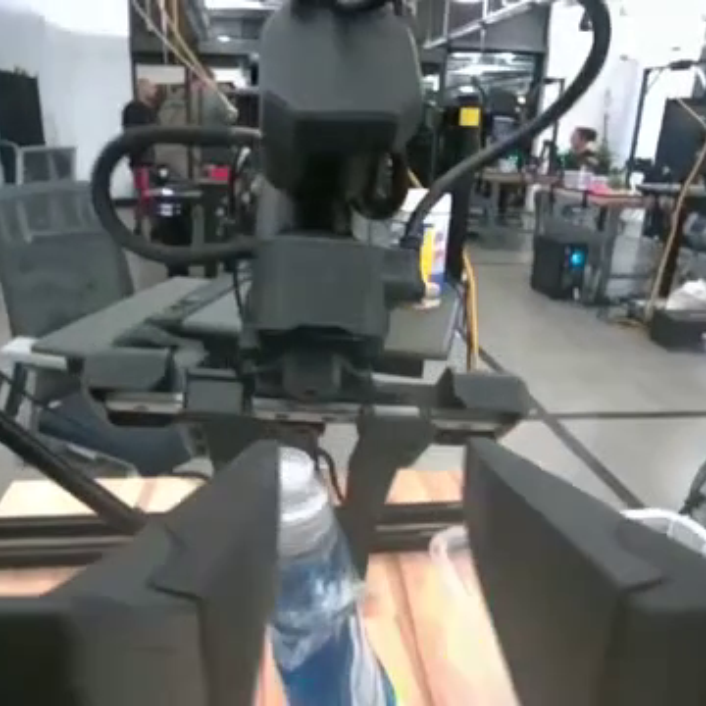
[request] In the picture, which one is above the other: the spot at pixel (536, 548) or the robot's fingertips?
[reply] The robot's fingertips
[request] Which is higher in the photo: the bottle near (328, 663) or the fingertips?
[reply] The fingertips
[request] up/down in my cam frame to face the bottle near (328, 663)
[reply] Down
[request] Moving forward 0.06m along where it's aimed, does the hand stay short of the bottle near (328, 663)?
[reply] Yes
